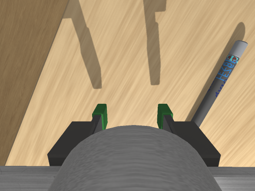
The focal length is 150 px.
Prompt: Need depth of the pen located at (219,81) from the camera. A rough figure will do.
Response: In camera coordinates, the pen located at (219,81) has a depth of 15 cm.

Prompt: Is the distance from the camera to the surface at (24,138) greater than the distance to the surface at (48,68)?
Response: Yes.

Prompt: camera to the surface at (18,84) distance pls
A rough figure will do.
Response: The depth of the surface at (18,84) is 94 cm.

Prompt: Work out whether the surface at (40,130) or the surface at (249,9) is the more distant one.
Response: Checking the surface at (40,130) against the surface at (249,9), the farther from the camera turns out to be the surface at (40,130).

